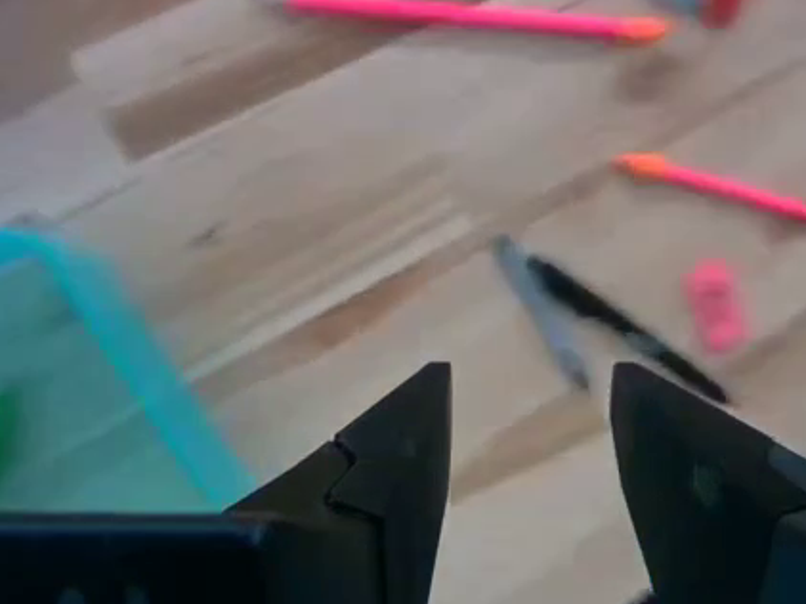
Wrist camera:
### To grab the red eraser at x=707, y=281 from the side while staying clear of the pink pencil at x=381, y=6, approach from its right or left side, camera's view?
right

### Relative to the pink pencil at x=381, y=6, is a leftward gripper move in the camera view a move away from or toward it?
toward

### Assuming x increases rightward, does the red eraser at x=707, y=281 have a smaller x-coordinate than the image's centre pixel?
no

